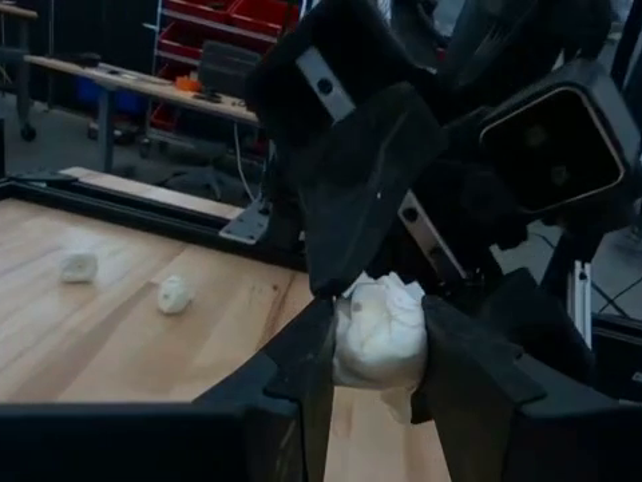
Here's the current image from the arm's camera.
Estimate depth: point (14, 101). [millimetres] 3662 millimetres
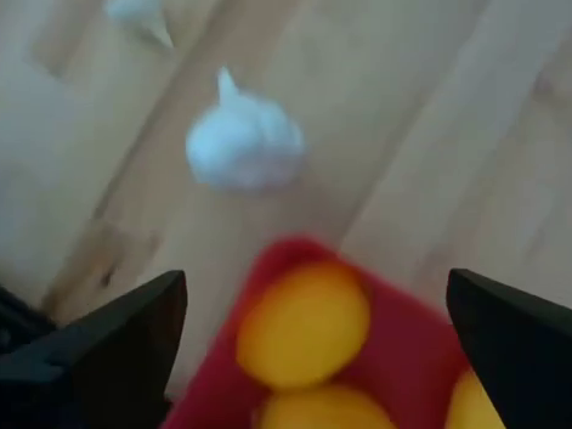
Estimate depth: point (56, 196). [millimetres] 241 millimetres
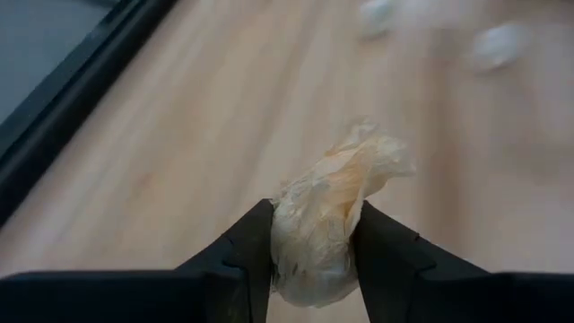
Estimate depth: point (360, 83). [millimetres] 228 millimetres
